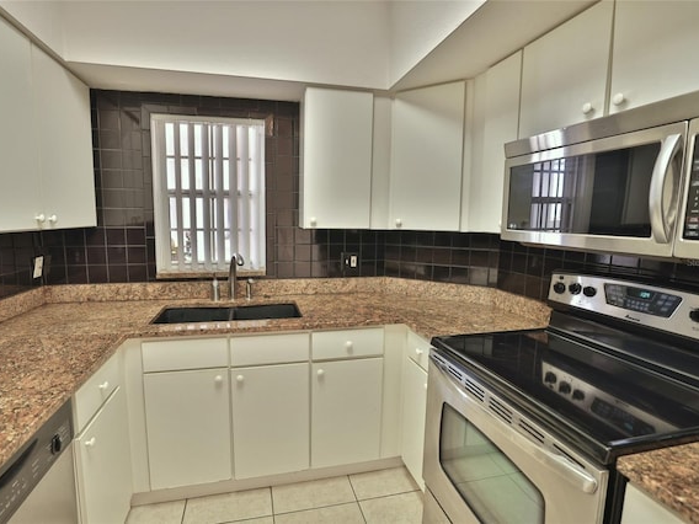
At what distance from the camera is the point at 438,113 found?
81.8 inches

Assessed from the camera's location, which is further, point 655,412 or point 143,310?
point 143,310

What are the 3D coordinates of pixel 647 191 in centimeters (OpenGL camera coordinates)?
(86, 20, -112)

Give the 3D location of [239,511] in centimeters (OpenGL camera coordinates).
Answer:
(-53, -120, -180)

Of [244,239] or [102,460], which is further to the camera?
[244,239]

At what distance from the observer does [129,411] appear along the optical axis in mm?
1687

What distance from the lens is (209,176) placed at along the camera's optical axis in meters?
2.28

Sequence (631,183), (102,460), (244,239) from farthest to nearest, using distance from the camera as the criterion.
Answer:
(244,239)
(102,460)
(631,183)

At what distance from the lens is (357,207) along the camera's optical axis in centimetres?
219

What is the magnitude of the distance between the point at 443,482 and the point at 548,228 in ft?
3.47

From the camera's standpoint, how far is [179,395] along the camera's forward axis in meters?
1.75

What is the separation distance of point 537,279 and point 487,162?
64cm

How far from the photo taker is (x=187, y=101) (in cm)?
219

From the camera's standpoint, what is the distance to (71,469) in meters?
1.21

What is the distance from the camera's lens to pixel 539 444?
3.37 ft

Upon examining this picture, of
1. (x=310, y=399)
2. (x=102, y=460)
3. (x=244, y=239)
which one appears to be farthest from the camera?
(x=244, y=239)

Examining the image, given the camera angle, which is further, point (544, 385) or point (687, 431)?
point (544, 385)

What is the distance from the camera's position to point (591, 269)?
1.64 metres

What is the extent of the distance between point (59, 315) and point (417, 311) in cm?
186

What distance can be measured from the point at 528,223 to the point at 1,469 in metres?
1.79

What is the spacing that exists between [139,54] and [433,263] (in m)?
1.96

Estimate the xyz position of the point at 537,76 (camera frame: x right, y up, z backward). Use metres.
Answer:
(0.76, 0.76, -1.57)

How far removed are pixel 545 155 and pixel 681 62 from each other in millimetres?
441
